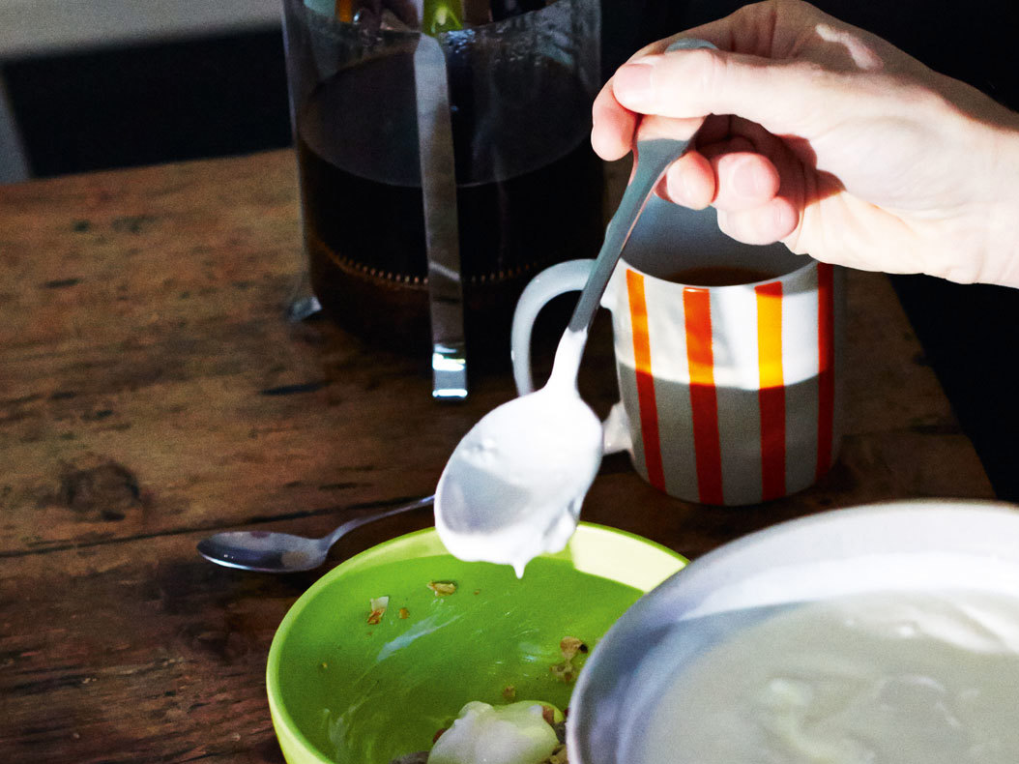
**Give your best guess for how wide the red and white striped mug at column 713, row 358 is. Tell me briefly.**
Something like 9.2 cm.

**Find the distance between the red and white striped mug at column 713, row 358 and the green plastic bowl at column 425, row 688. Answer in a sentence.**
It's about 15.4 cm.

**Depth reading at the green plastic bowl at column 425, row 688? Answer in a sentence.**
The camera is 71.1 cm from the green plastic bowl at column 425, row 688.

